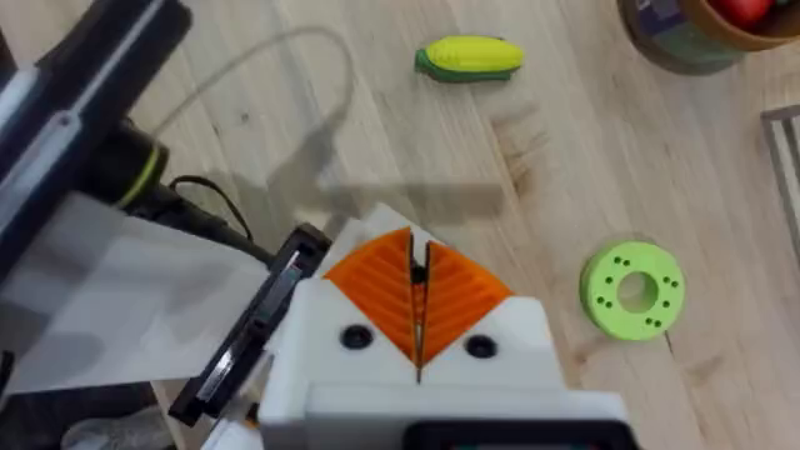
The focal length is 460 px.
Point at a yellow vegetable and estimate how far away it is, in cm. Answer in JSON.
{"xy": [469, 56], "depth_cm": 37.0}
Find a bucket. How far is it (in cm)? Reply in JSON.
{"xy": [670, 45], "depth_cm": 37.6}
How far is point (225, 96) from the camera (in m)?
0.389
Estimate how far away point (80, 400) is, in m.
1.179
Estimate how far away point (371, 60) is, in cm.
39.6
